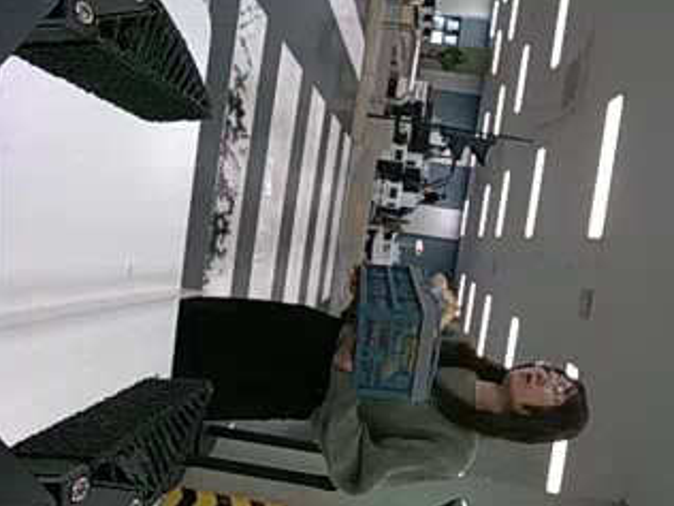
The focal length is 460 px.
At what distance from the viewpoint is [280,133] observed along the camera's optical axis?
136.71 inches

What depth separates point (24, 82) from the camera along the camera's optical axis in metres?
0.444

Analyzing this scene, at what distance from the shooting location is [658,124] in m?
3.105

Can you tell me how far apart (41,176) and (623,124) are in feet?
14.301

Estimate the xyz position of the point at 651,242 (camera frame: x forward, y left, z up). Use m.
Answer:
(2.979, -2.175, 0.074)

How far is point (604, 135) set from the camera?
4.052m

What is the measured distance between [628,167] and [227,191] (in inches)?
121.50

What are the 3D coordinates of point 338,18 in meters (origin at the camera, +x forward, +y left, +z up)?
(4.603, -0.024, 2.347)

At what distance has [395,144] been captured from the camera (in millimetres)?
9171

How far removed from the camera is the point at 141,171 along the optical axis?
627 mm

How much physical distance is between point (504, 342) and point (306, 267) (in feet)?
11.831

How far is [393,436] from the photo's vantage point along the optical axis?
113.3cm

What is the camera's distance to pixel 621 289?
3304 mm

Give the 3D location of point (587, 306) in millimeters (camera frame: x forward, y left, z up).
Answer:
(3926, -2244, -478)

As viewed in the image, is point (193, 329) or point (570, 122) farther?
point (570, 122)

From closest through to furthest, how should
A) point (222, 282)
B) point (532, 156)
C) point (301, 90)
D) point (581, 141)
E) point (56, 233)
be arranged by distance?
point (56, 233) < point (222, 282) < point (301, 90) < point (581, 141) < point (532, 156)

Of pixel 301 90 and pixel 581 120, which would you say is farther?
pixel 581 120

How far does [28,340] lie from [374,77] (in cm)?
722.2

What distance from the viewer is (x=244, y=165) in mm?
2910

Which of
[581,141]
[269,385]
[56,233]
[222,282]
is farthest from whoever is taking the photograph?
[581,141]

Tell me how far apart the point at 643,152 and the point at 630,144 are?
27.7cm

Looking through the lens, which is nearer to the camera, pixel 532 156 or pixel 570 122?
pixel 570 122

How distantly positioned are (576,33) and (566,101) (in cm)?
89.5
